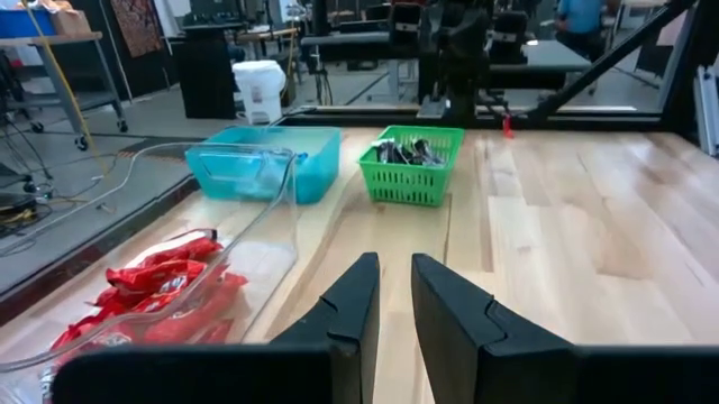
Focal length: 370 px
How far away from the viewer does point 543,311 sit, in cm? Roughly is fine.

It's roughly 29cm from the lens.

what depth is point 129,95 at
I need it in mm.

Approximately 4770mm.

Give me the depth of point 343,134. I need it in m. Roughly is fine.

Roughly 0.72m.

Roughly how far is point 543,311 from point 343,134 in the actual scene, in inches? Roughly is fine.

Looks like 21in.

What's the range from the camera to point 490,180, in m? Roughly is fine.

Roughly 0.50m.

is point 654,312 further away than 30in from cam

No

